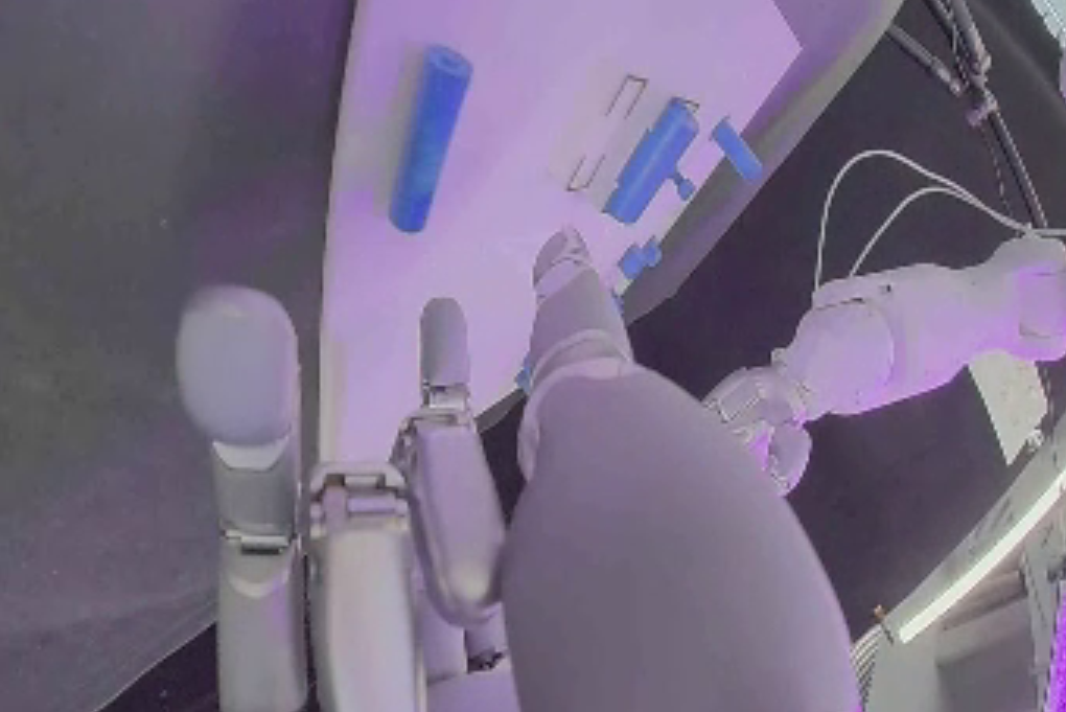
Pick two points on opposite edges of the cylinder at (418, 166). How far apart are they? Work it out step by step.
Physical span ≈ 4.9 cm
Edges: (400, 231), (452, 50)
Apparent span = √((452 - 400)² + (231 - 50)²) = 188 px
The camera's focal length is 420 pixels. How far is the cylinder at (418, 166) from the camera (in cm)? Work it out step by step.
Distance = focal length × physical span / apparent span = 420 × 4.9 / 188 = 10.9 cm
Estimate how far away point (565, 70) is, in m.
0.14
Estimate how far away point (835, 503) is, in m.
0.97
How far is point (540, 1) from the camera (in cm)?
11.1
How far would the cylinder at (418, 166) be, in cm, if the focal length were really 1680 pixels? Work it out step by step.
Distance = focal length × physical span / apparent span = 1680 × 4.9 / 188 = 43.8 cm
